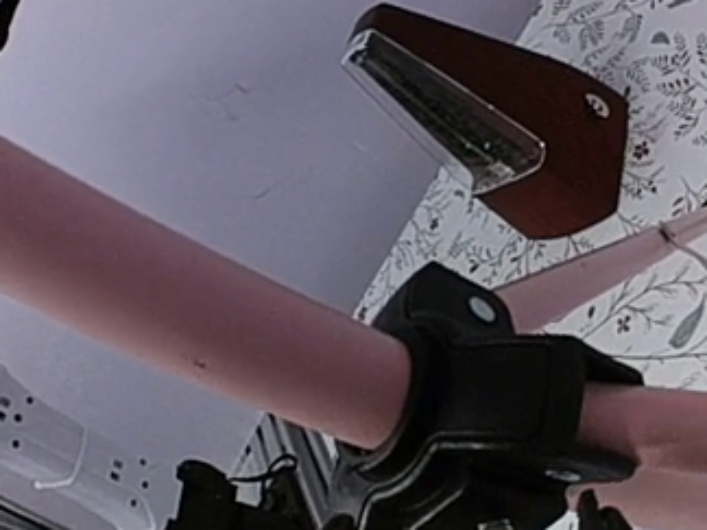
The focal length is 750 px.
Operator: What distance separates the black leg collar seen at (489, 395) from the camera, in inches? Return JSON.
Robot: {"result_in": 4.0}
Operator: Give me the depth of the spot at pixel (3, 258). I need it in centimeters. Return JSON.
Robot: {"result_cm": 9.1}
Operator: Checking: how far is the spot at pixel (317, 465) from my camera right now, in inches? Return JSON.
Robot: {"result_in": 27.6}
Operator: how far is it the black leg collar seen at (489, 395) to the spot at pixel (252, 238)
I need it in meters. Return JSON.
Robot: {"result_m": 0.702}
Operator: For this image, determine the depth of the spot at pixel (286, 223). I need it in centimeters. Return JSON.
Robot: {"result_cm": 79.4}
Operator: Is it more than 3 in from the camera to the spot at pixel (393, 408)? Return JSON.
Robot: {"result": true}
